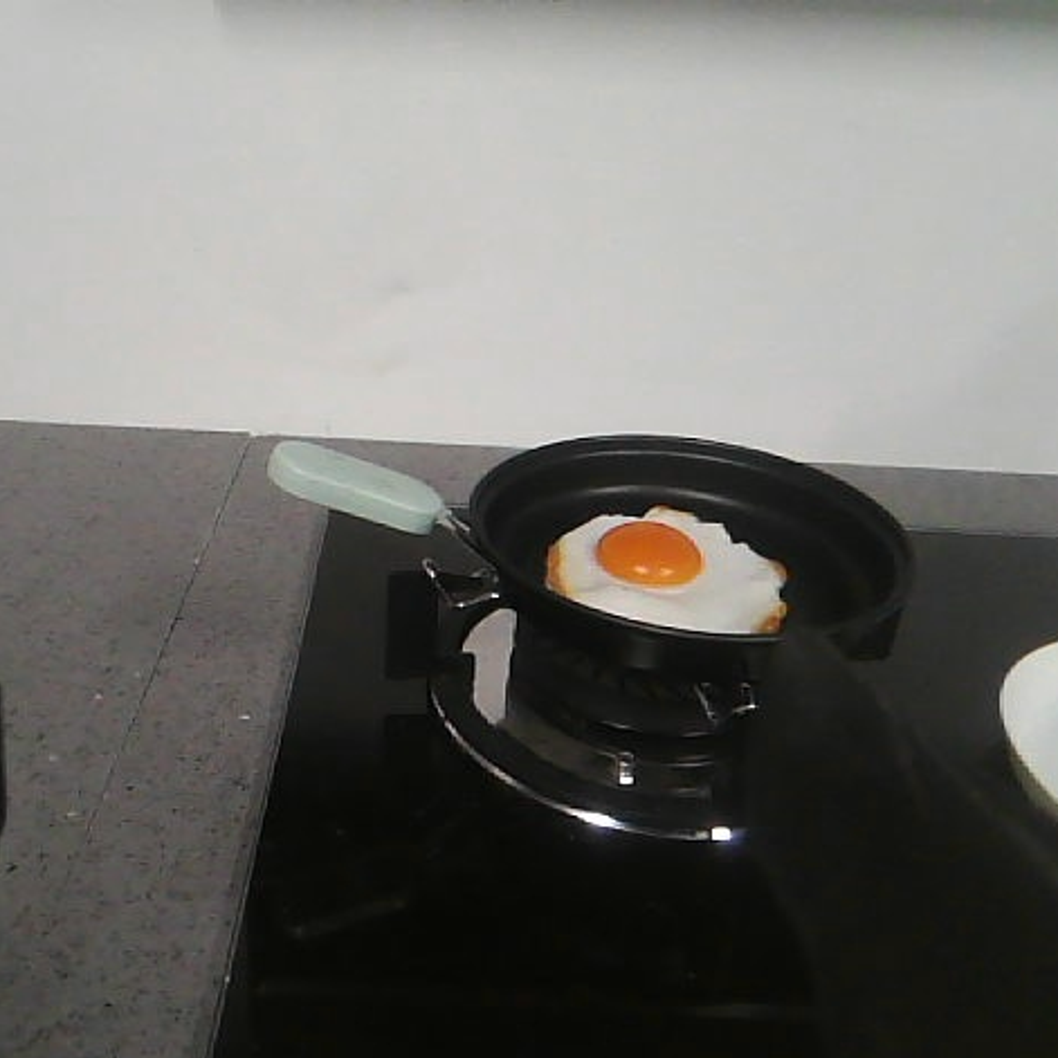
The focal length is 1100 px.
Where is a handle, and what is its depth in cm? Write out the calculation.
Pixel: (335, 481)
Opposite edges: (271, 459), (444, 516)
Size in pixels = √((444 - 271)² + (516 - 459)²) = 182 px
Real size ≈ 6.6 cm
Distance = focal length × real size / size in pixels = 1100 × 6.6 / 182 = 39.9 cm
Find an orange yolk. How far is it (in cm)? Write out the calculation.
Pixel: (645, 551)
Opposite edges: (598, 553), (699, 553)
Size in pixels = 699 - 598 = 101 px
Real size ≈ 3.8 cm
Distance = focal length × real size / size in pixels = 1100 × 3.8 / 101 = 41.4 cm
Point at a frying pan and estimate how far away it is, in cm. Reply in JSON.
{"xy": [845, 551], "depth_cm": 43.9}
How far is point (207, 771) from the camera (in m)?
0.42
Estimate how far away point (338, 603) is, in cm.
53.1
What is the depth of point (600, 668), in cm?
42.2
